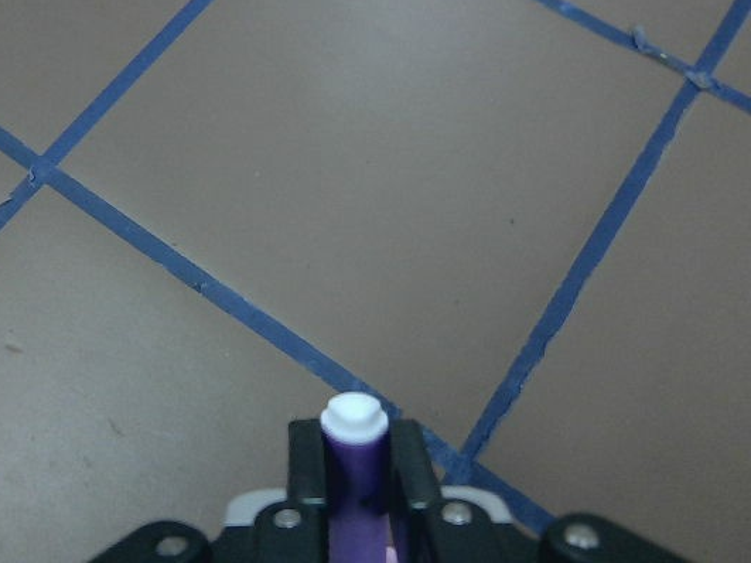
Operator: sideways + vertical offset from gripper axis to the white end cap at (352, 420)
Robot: left by 0.1 cm, then up by 1.7 cm
